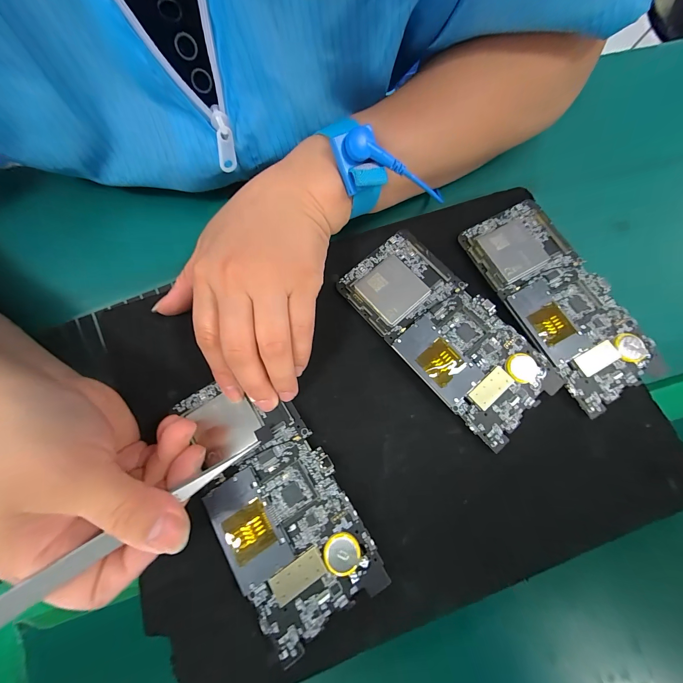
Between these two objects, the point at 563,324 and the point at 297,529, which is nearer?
the point at 297,529

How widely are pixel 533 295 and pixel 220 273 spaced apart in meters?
0.209

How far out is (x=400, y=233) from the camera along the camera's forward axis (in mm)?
226

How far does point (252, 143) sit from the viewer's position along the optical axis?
0.188 metres

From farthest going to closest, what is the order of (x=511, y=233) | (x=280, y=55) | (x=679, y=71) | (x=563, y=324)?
1. (x=679, y=71)
2. (x=511, y=233)
3. (x=563, y=324)
4. (x=280, y=55)

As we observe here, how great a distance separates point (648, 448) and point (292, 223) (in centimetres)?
26.2

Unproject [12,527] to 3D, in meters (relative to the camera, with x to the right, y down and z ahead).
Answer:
(-0.135, 0.077, 0.121)

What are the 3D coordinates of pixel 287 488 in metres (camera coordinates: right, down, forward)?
(-0.033, 0.090, 0.180)

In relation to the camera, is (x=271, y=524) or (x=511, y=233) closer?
(x=271, y=524)

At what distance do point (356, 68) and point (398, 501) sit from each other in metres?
0.275

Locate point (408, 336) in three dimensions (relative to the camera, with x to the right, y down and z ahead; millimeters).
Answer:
(47, -3, 203)

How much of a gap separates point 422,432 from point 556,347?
10.9 centimetres

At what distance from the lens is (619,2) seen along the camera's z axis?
152mm

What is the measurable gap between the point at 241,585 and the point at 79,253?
25.4 cm

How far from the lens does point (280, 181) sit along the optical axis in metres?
0.172

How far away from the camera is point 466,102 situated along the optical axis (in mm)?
196

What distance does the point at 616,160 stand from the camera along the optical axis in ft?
2.736

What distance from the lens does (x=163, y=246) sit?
8.87 inches

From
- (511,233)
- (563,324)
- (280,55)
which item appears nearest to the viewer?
(280,55)

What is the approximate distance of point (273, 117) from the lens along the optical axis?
0.185 metres

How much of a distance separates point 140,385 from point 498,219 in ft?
0.965

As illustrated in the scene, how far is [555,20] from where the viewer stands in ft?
0.531
